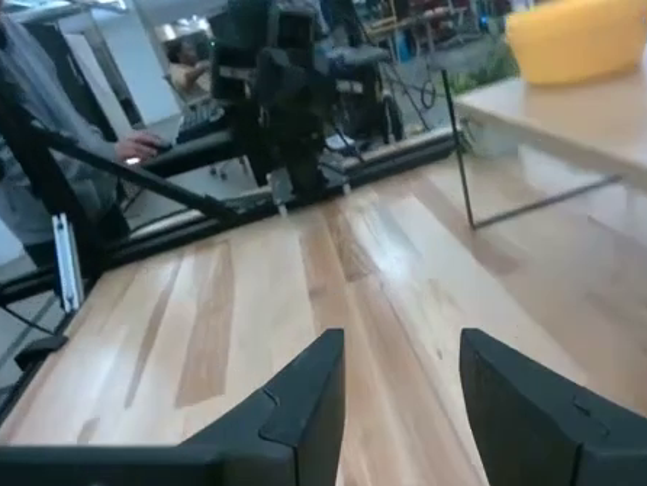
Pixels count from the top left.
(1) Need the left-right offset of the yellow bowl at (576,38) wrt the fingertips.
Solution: 15.9 centimeters to the right
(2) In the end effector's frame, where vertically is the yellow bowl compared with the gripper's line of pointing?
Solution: 9.3 centimeters up
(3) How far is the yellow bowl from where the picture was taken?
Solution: 36.4 centimeters
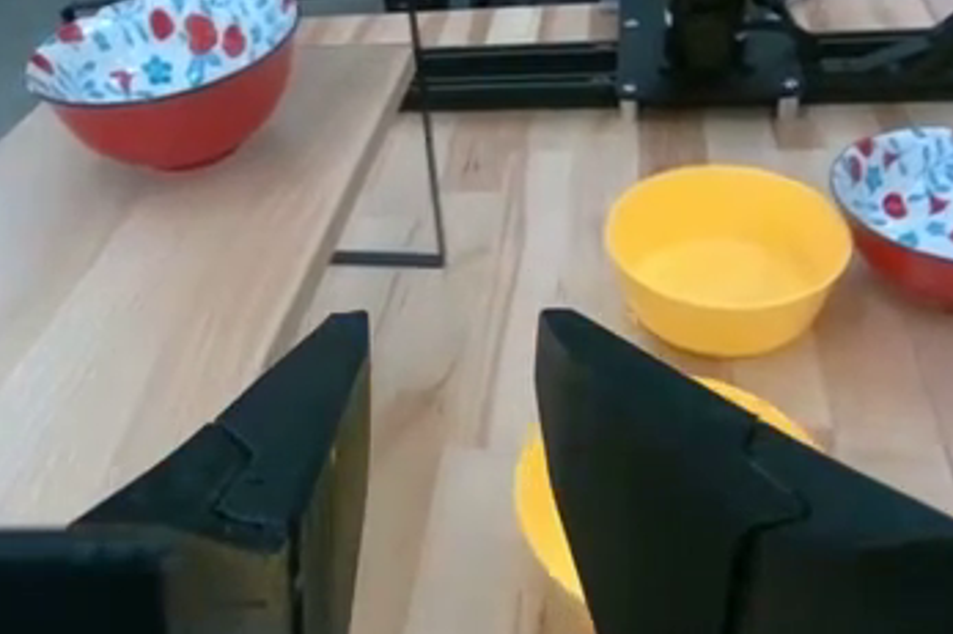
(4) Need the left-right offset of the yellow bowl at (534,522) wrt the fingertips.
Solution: 4.9 centimeters to the right
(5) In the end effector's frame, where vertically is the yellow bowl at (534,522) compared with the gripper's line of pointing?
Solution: 17.8 centimeters down
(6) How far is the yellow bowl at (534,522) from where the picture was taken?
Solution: 34.2 centimeters
